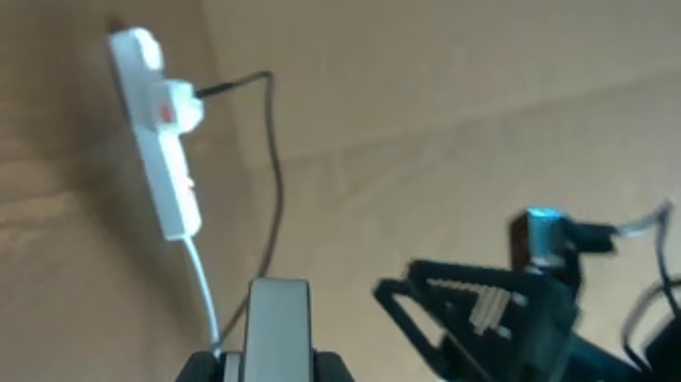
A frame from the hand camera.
quick check: the spot at x=566, y=378 or the spot at x=168, y=330 closer to cam?
spot at x=566, y=378
Measure the spot at x=566, y=378 to the spot at x=168, y=330, straight line. Use cm. No need to be exact. Digits only.
34
depth from camera for the spot at x=649, y=265
Use cm. No need to be exact. Digits only.
99
How far does the spot at x=95, y=3 lie from the point of view of this shot in cm? No need to be exact. Digits only.
58
